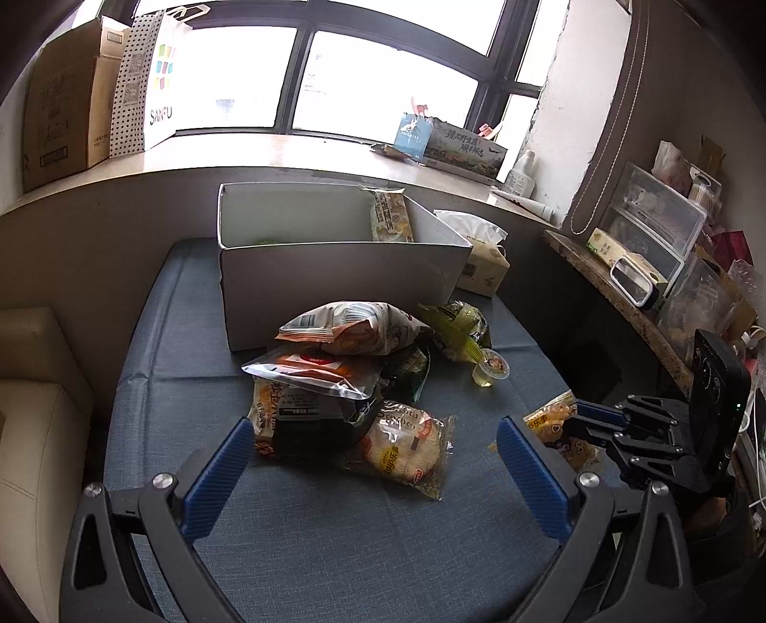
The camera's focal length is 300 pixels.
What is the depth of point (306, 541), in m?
0.173
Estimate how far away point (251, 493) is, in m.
0.188
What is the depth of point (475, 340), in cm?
32.8
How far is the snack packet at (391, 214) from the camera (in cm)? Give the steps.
Physical span ≈ 5.6 cm
Opposite edges: (370, 218), (407, 211)
Span in pixels = sqrt((407 - 370)^2 + (218 - 211)^2) = 38 px
Depth = focal length * physical span / span in pixels = 300 * 5.6 / 38 = 44.2 cm
